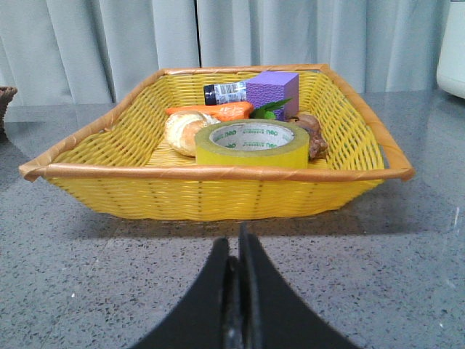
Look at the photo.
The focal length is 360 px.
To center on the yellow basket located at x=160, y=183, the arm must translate left.
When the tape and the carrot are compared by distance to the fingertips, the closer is the tape.
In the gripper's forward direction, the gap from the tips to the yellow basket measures six inches.
